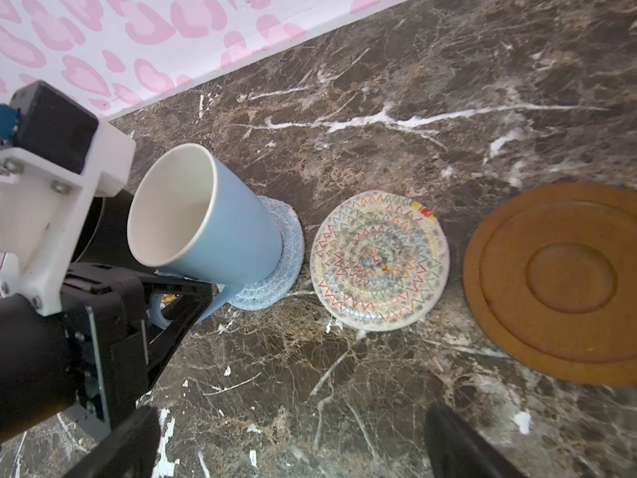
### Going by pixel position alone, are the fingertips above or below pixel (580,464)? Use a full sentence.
In the shot, the fingertips are above pixel (580,464).

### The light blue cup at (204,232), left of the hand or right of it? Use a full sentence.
With respect to the fingers, the light blue cup at (204,232) is located on the left.

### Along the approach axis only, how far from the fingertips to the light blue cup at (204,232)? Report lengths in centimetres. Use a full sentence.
To be level with the light blue cup at (204,232), the gripper must still advance 9.9 cm.

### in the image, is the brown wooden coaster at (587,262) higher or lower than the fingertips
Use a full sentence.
The brown wooden coaster at (587,262) is higher in the image.

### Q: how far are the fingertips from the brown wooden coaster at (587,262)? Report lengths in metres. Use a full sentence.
Measured at the fingertips, my distance to the brown wooden coaster at (587,262) is 0.192 m.

